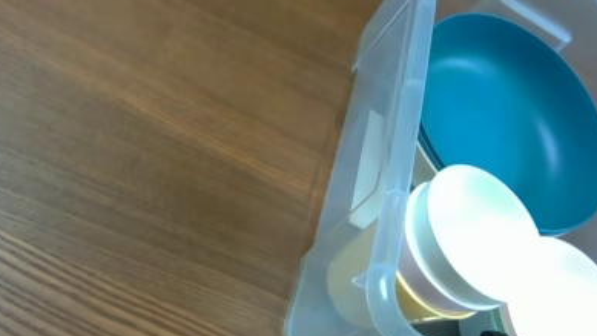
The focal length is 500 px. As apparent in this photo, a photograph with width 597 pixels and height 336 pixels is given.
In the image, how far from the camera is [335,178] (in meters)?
0.405

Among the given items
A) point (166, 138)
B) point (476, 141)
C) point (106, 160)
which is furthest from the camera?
point (476, 141)

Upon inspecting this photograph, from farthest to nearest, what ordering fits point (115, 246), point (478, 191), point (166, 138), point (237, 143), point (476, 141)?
point (476, 141) → point (237, 143) → point (166, 138) → point (115, 246) → point (478, 191)

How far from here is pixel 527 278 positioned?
27.3cm

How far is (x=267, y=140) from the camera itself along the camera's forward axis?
1.319ft

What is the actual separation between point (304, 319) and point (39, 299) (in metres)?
0.167

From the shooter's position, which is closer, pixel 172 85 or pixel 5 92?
pixel 5 92

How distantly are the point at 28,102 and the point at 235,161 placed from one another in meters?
0.153

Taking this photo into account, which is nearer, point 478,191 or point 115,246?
point 478,191

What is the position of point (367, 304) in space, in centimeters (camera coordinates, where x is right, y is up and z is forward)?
(3.0, -6.0, 22.3)

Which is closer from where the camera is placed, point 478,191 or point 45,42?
point 478,191

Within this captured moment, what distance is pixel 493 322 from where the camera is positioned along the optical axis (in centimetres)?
35.4

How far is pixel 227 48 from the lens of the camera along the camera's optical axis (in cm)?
42.8

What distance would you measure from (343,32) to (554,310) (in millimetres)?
304

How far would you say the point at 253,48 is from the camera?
1.450 ft

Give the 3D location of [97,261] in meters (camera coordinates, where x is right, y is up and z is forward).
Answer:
(-0.126, -0.059, 0.297)

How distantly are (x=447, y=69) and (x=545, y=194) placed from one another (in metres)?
0.140

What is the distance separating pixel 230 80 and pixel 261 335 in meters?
0.205

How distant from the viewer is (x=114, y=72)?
36.5 cm

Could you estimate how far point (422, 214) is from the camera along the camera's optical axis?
0.264m

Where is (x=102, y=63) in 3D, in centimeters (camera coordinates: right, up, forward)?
(-14.9, 7.9, 36.4)

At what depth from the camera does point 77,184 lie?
0.313 meters

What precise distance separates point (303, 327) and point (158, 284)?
0.324ft
